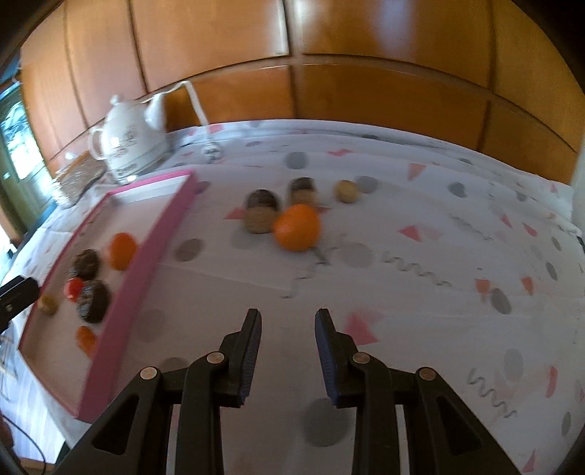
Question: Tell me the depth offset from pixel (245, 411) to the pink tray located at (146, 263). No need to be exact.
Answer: 65 mm more distance.

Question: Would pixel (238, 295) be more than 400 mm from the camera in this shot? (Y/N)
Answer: N

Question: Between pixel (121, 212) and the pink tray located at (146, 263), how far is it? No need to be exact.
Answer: About 179 mm.

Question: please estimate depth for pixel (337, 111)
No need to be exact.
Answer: I'd estimate 355 mm.

